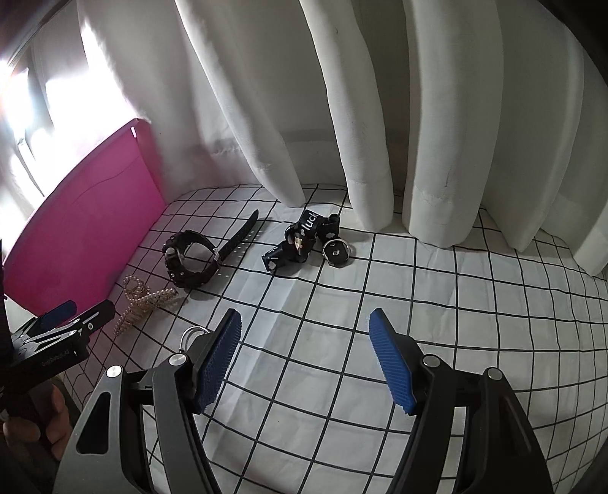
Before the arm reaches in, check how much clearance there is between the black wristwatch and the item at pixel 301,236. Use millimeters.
39 millimetres
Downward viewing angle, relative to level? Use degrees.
48°
